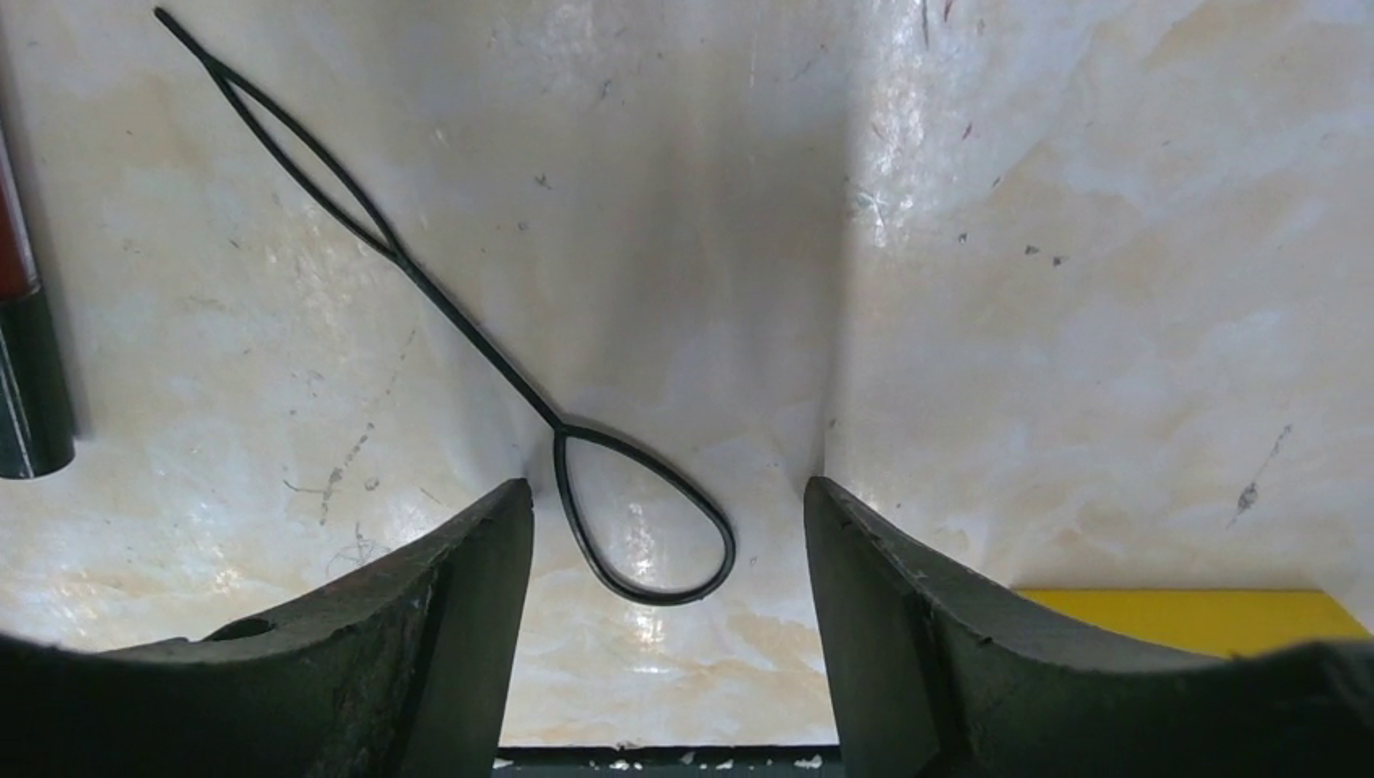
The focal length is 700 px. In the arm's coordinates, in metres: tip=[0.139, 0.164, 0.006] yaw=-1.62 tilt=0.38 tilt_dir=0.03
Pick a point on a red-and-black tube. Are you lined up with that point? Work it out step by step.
Red-and-black tube: pixel (36, 406)
Where the gripper would land: (669, 487)
Gap right in the image: about -0.120 m
Gap up in the image: about 0.023 m
Image right, in the arm's axes = (cos(yaw), sin(yaw)) = (cos(-1.62), sin(-1.62)) = (-0.049, -0.999)
Image up, in the arm's axes = (-sin(yaw), cos(yaw)) = (0.999, -0.049)
Move = gap right * image right + gap up * image up = -0.120 * (-0.049, -0.999) + 0.023 * (0.999, -0.049) = (0.029, 0.119) m
Target = tip + move = (0.139, 0.164) + (0.029, 0.119) = (0.168, 0.283) m
Length of the move = sqrt(0.029^2 + 0.119^2) = 0.122 m
Lined up (within 0.02 m)? 0.122 >= 0.02, so no
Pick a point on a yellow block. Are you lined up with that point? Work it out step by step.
Yellow block: pixel (1209, 623)
Where the gripper would land: (669, 487)
Gap right in the image: about 0.122 m
Gap up in the image: about -0.028 m
Image right, in the arm's axes = (cos(yaw), sin(yaw)) = (cos(-1.62), sin(-1.62)) = (-0.049, -0.999)
Image up, in the arm's axes = (-sin(yaw), cos(yaw)) = (0.999, -0.049)
Move = gap right * image right + gap up * image up = 0.122 * (-0.049, -0.999) + (-0.028) * (0.999, -0.049) = (-0.034, -0.121) m
Target = tip + move = (0.139, 0.164) + (-0.034, -0.121) = (0.105, 0.043) m
Length of the move = sqrt((-0.034)^2 + (-0.121)^2) = 0.126 m
Lined up (within 0.02 m)? 0.126 >= 0.02, so no
